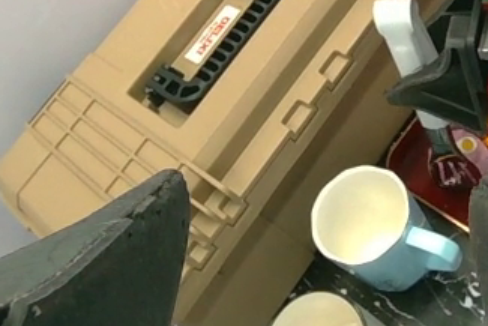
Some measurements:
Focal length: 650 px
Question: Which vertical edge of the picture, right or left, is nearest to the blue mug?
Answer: right

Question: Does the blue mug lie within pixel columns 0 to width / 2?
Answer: no

